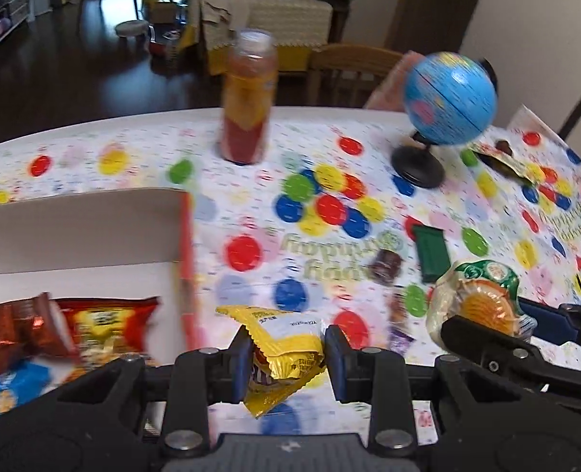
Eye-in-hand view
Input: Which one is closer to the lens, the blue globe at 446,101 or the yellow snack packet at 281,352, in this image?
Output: yellow snack packet
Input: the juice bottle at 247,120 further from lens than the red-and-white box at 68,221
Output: Yes.
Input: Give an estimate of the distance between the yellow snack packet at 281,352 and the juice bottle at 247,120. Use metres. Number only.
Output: 0.377
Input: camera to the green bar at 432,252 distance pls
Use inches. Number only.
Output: 17.5
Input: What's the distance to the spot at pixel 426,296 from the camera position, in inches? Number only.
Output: 16.2
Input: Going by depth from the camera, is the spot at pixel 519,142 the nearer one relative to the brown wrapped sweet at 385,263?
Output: No.
